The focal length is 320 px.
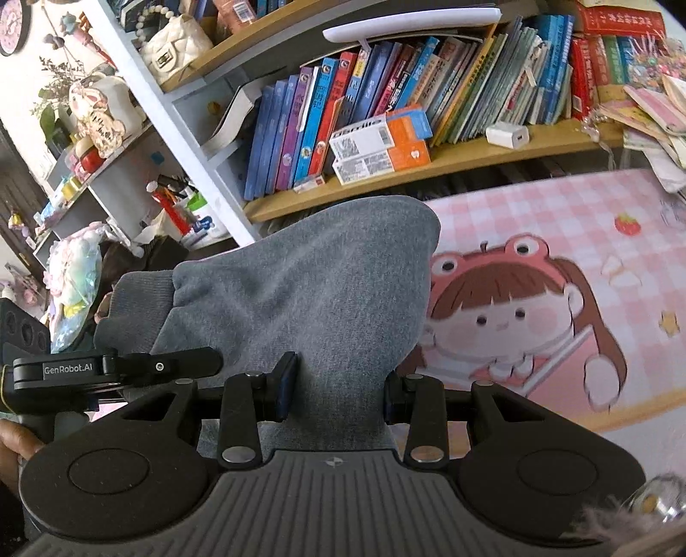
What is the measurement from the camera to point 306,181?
0.526 metres

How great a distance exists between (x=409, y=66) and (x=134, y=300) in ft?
1.452

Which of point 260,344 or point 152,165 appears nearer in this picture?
point 260,344

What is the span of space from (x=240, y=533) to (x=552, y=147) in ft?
1.643

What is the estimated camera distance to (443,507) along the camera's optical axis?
42 millimetres

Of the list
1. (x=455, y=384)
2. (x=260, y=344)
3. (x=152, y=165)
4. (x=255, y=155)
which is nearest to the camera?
(x=260, y=344)

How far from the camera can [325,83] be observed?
1.382 ft

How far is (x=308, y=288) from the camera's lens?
0.148m

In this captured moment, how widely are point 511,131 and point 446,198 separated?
14.0 cm

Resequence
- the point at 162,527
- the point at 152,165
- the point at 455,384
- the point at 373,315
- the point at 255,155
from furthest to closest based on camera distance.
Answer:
the point at 152,165
the point at 255,155
the point at 455,384
the point at 373,315
the point at 162,527

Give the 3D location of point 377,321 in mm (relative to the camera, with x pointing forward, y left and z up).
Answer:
(122, -18, -14)

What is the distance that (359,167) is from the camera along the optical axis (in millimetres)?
457

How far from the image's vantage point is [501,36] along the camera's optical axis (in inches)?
11.83

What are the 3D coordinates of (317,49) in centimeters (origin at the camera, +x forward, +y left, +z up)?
(44.4, 2.4, 40.7)

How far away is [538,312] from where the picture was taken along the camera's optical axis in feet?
0.786

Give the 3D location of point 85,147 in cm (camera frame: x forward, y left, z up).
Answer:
(52.8, 57.0, 32.0)

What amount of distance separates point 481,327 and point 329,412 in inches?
7.76

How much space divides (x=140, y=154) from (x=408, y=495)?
3.397ft

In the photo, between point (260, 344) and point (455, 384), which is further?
point (455, 384)

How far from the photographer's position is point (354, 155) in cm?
44.1

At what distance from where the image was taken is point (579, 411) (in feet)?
0.546

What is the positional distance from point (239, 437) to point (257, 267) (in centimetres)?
12.4

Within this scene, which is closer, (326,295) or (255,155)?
(326,295)
